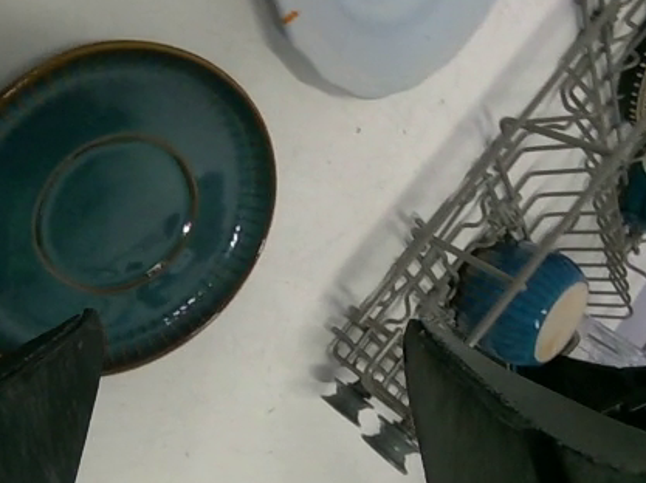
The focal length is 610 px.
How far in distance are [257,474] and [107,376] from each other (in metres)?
0.16

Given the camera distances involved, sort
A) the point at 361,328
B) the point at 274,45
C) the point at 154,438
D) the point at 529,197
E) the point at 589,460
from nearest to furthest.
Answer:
the point at 589,460 → the point at 274,45 → the point at 154,438 → the point at 361,328 → the point at 529,197

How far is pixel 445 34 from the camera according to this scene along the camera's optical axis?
0.30 metres

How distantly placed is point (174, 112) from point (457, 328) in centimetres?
30.4

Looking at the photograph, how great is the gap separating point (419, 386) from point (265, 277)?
0.19 m

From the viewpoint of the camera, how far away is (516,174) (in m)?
0.44

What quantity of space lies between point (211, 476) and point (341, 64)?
25.3cm

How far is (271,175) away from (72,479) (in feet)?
0.56

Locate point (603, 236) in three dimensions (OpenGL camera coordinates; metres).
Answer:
(0.270, 0.005, -0.606)

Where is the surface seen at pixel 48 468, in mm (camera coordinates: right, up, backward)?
(-52, -43, -110)

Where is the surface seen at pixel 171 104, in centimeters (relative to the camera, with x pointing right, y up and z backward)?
(-5.8, 5.2, -23.0)

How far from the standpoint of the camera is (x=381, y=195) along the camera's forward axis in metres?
0.35

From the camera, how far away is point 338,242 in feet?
1.14

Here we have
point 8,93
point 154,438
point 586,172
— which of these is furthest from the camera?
point 586,172

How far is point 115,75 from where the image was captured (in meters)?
0.21

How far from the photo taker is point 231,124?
249mm

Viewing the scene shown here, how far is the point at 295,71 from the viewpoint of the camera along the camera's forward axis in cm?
27.3

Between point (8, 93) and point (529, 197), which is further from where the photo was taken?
point (529, 197)

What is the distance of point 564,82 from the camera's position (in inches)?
16.92

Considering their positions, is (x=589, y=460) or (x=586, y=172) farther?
(x=586, y=172)

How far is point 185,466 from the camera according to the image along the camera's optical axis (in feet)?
1.13

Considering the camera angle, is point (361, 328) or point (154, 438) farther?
point (361, 328)

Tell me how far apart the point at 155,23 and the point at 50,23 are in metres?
0.04
